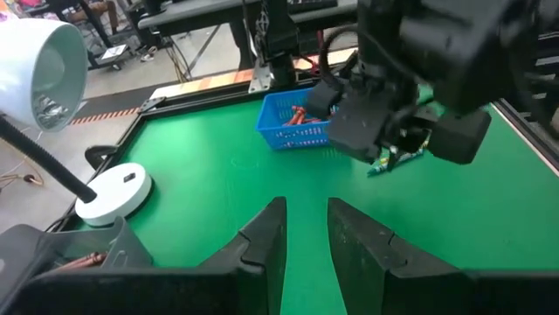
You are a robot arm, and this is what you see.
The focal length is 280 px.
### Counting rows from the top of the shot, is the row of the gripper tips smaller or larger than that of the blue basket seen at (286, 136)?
Larger

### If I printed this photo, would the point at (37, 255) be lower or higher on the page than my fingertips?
Lower

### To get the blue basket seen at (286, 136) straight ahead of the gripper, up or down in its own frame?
Down

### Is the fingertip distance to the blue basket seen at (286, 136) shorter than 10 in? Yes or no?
No

